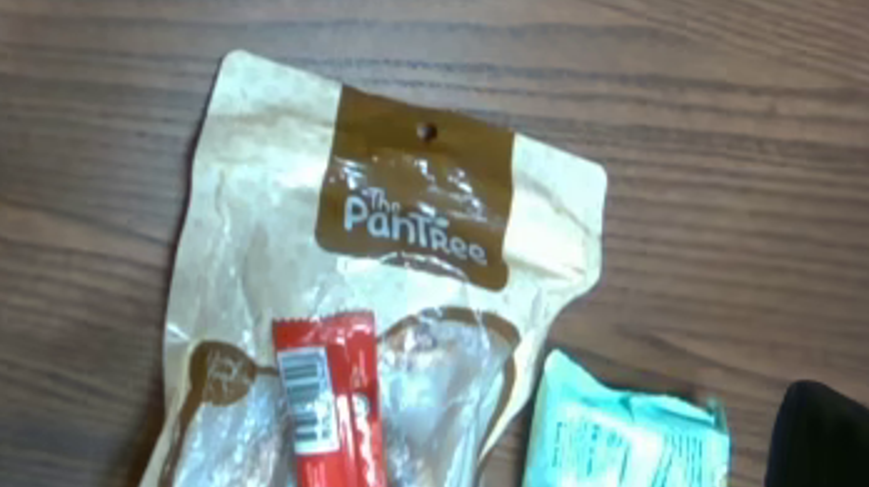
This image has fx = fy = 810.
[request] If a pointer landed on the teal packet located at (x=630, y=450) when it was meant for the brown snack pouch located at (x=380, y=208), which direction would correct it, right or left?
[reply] Left.
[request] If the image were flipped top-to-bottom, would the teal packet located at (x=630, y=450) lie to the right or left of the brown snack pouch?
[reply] Right.
